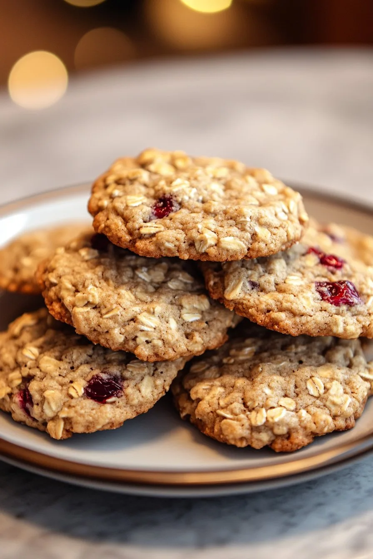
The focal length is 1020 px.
**quick q: the dried cranberry near (338, 293) farther from cam than the spot at pixel (31, 201)?**
No.

**Checking: how far is the cranberry oatmeal cookie near (195, 208) from my camera right now? (in m)**
Roughly 0.334 m.

**Give me the range from the camera to the spot at pixel (268, 191). (in m)**
Roughly 0.346 m.

**The dried cranberry near (338, 293) is how far from the cranberry oatmeal cookie near (195, 208)? (in m)**
Roughly 0.055 m.

**Does the gap between the lens and the spot at pixel (178, 272) exceed 0.7 m?**
No.

**How much distance separates the camera from the spot at pixel (112, 388)? (in m)**
Roughly 0.327 m.

